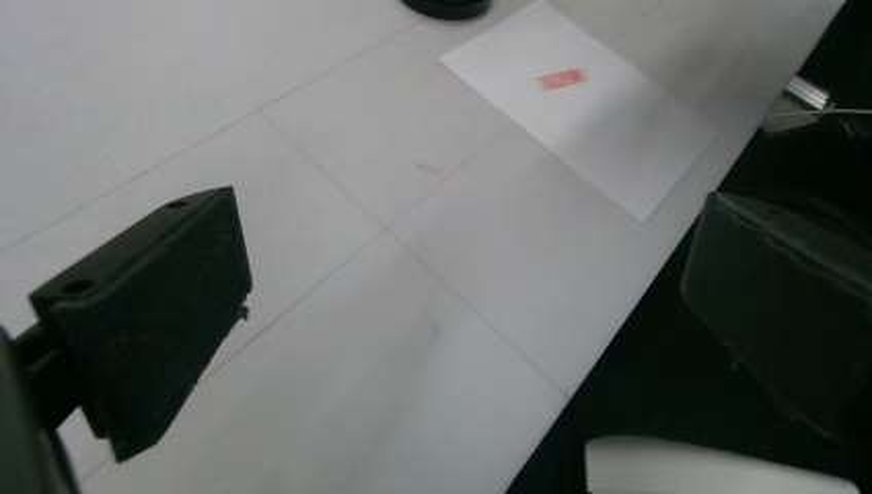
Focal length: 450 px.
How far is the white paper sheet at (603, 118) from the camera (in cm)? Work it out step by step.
Physical size ≈ 14.5 cm
Edge pixels: (488, 32), (679, 175)
Apparent size = √((679 - 488)² + (175 - 32)²) = 239 px
Depth = focal length × physical size / apparent size = 450 × 14.5 / 239 = 27.3 cm
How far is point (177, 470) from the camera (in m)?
0.148
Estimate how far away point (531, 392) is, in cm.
18.3
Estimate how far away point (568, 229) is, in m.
0.224
